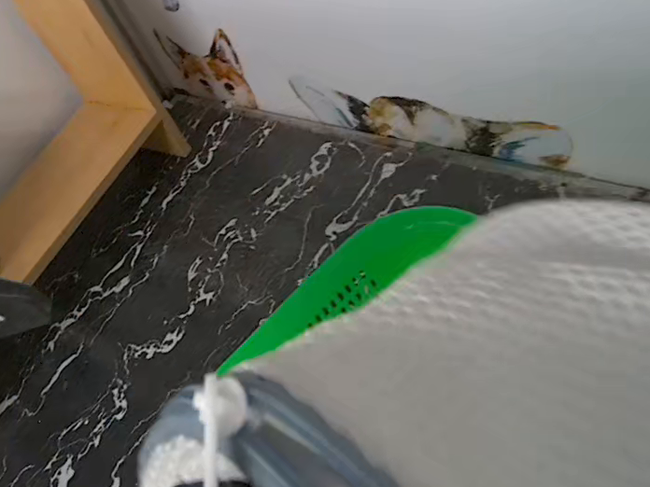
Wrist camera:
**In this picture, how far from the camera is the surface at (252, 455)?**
8.3 cm.

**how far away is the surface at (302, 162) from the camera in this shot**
67.3 cm.

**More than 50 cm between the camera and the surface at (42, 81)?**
Yes.

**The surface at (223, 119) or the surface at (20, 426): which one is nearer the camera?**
The surface at (20, 426).

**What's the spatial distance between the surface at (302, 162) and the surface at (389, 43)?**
15.6 cm.

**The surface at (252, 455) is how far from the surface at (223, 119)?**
71.2 cm.

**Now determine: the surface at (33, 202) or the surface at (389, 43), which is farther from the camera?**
The surface at (33, 202).

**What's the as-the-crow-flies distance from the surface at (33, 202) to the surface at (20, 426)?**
22.7 cm.

